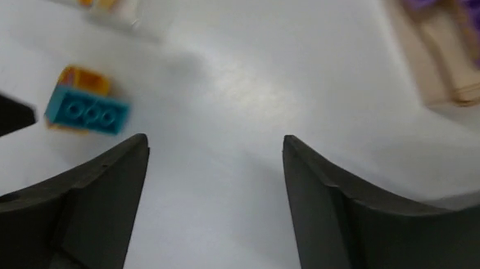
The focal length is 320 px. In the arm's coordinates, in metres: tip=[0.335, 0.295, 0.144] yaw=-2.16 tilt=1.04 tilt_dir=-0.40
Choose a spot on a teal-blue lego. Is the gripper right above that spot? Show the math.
Teal-blue lego: pixel (76, 109)
Going straight down, the gripper lands at: (267, 143)
Offset right in the picture: about -0.152 m
Offset up in the picture: about 0.028 m
Picture right, in the arm's axes = (cos(yaw), sin(yaw)) = (cos(-2.16), sin(-2.16)) = (-0.556, -0.831)
Picture up, in the arm's axes = (-sin(yaw), cos(yaw)) = (0.831, -0.556)
Move = offset right * picture right + offset up * picture up = -0.152 * (-0.556, -0.831) + 0.028 * (0.831, -0.556) = (0.108, 0.111) m
Target = tip + move = (0.335, 0.295) + (0.108, 0.111) = (0.443, 0.406) m
Length of the move = sqrt(0.108^2 + 0.111^2) = 0.155 m
Lined up (within 0.02 m)? 0.155 >= 0.02, so no
